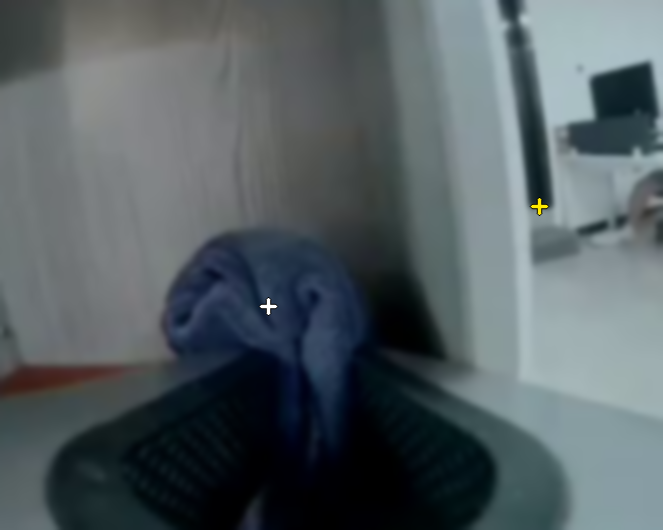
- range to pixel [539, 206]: 2.80 meters
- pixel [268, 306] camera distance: 0.11 meters
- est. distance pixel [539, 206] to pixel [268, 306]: 3.20 meters
